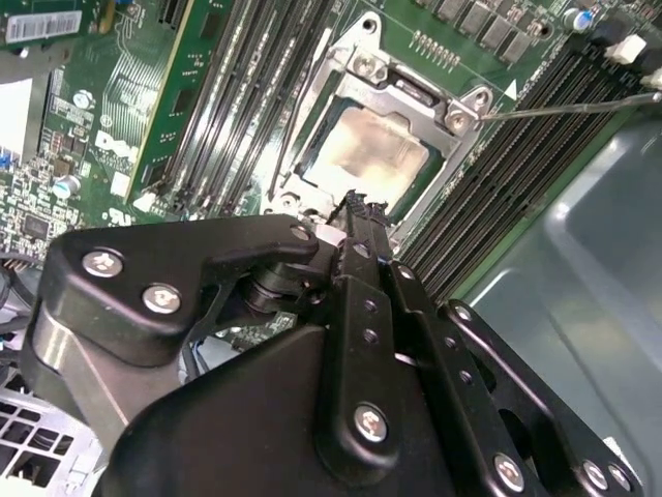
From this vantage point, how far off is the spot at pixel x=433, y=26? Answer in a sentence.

Looking through the camera, the spot at pixel x=433, y=26 is about 15.8 cm away.

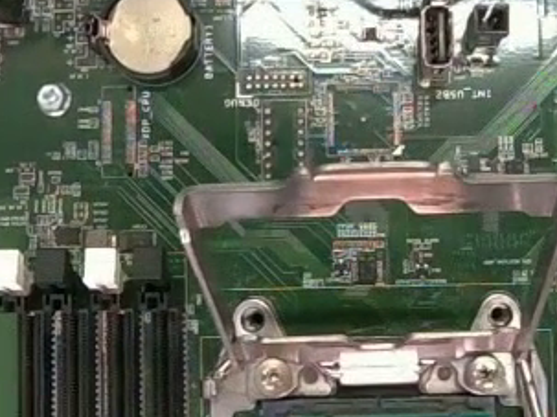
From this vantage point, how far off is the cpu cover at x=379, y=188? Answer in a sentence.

Looking through the camera, the cpu cover at x=379, y=188 is about 17.0 cm away.

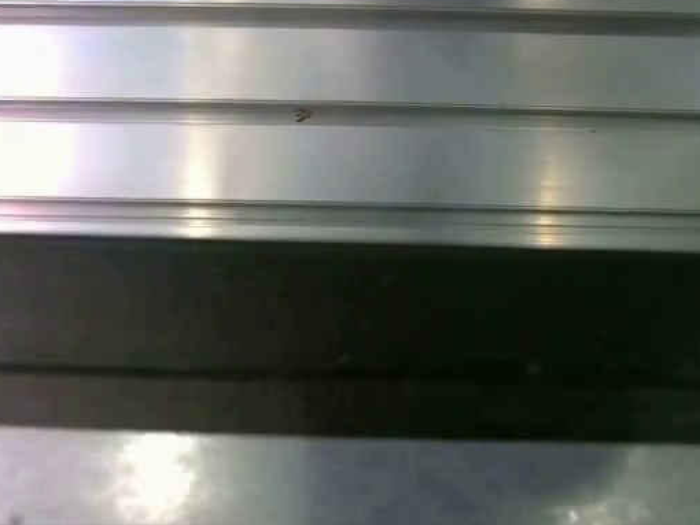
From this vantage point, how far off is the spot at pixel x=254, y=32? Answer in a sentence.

Looking through the camera, the spot at pixel x=254, y=32 is about 21.8 cm away.

